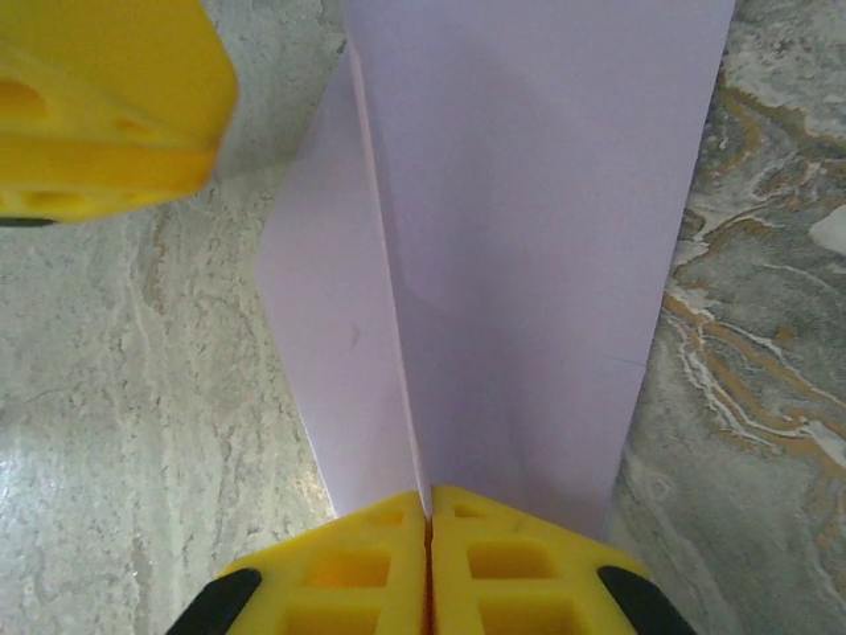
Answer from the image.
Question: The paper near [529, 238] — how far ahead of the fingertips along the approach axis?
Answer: 1.5 inches along the approach axis.

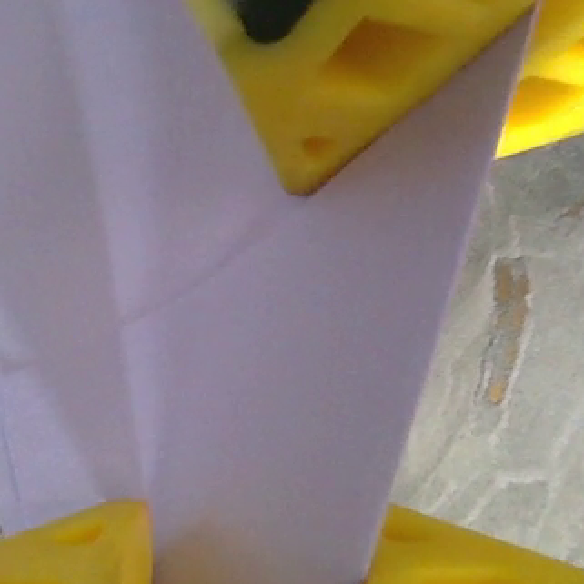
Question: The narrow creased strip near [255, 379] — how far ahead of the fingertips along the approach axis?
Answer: 0.4 inches along the approach axis.

